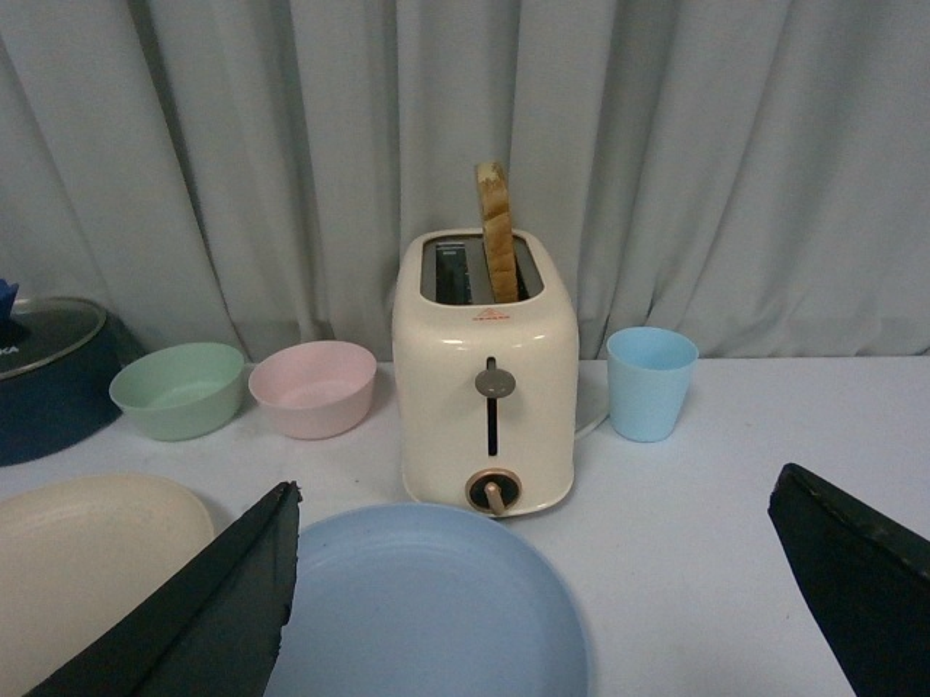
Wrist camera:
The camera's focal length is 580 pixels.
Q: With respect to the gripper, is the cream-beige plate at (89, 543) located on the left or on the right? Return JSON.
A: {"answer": "left"}
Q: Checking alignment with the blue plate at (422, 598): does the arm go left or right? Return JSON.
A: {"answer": "left"}
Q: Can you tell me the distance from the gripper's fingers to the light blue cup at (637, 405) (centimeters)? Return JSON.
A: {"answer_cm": 41.4}
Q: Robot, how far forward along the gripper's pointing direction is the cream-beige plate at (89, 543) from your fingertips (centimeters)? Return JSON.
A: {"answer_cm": 21.7}
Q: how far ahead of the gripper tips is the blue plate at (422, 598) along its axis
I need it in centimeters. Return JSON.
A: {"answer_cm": 16.9}
